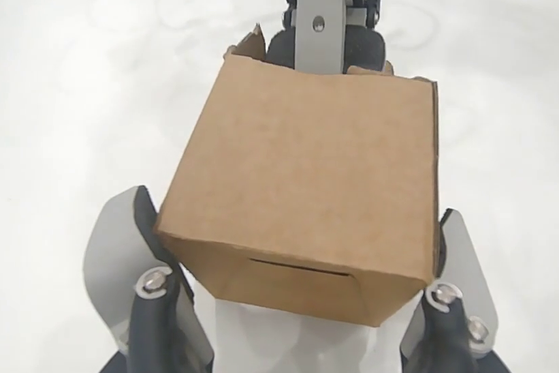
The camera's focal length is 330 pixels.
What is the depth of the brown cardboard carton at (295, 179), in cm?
10.0
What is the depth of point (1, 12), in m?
0.277
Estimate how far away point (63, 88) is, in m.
0.230
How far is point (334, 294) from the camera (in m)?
0.111
